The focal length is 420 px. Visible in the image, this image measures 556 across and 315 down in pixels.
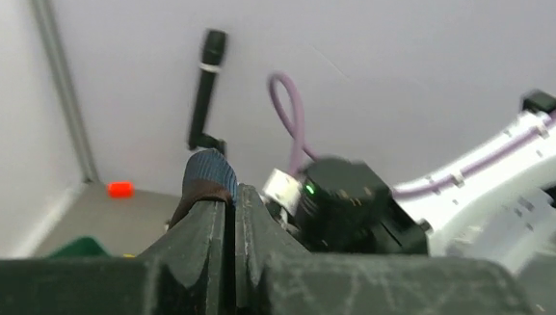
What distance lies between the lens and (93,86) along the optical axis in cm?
86.1

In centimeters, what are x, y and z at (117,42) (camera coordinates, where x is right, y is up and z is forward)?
(-32.1, 22.8, 79.0)

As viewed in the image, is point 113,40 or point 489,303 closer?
point 489,303

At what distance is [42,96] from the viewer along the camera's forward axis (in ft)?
2.671

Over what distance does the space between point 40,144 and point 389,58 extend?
712 mm

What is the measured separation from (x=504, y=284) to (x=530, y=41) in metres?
0.775

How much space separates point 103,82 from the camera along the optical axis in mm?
850

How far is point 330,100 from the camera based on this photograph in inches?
31.45

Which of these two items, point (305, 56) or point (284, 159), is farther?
point (284, 159)

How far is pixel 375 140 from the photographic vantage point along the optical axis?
2.739 feet

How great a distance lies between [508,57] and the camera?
705mm

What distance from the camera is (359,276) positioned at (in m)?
0.035

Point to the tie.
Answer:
(210, 175)

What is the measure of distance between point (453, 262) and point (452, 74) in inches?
30.30

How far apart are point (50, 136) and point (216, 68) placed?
0.414 meters

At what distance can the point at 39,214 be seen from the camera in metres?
0.853

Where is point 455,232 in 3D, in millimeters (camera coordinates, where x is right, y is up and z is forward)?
(165, -70, 413)

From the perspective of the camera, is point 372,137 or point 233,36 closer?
point 233,36
